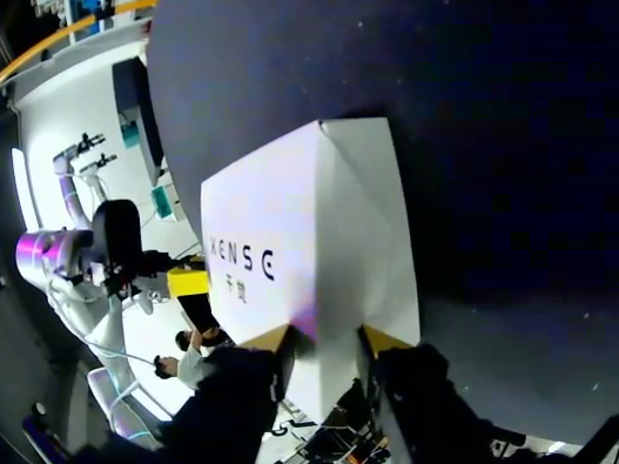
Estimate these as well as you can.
sensor-to-surface at column 448, row 62 distance	67 millimeters.
estimated depth of the surface at column 209, row 226	211 millimeters.
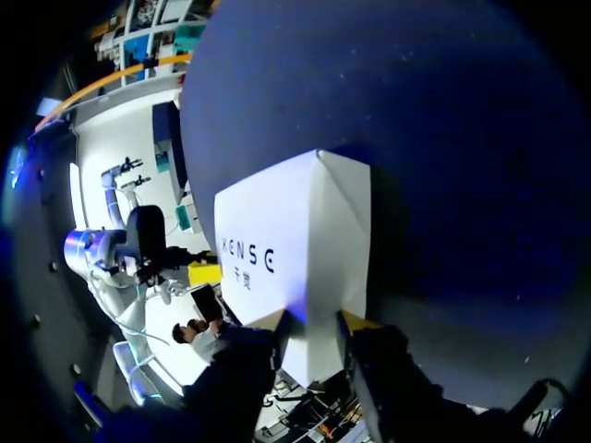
sensor-to-surface at column 163, row 165 distance	1557 millimeters.
estimated depth of the surface at column 222, row 142	265 millimeters.
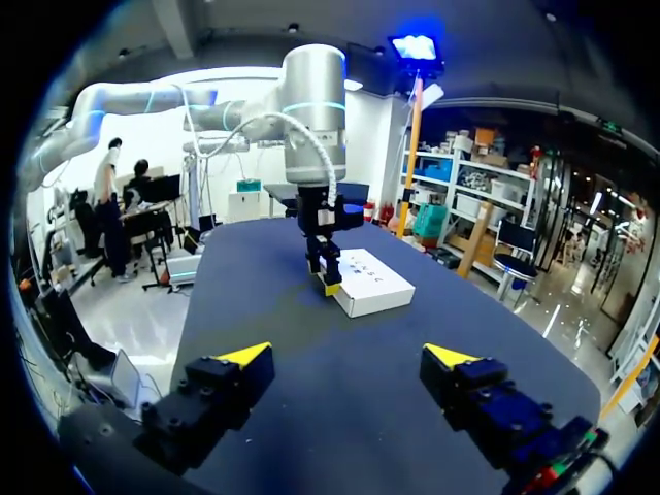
sensor-to-surface at column 224, row 208 distance	2795 millimeters.
estimated depth of the surface at column 429, row 293	489 millimeters.
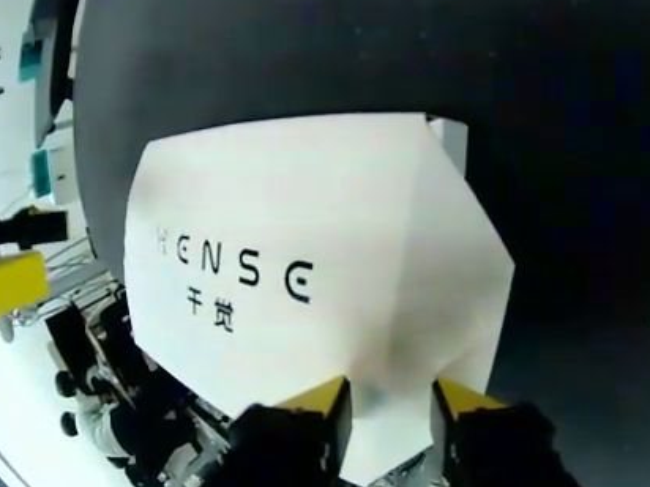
sensor-to-surface at column 491, row 84 distance	109 millimeters.
estimated depth of the surface at column 369, row 448	126 millimeters.
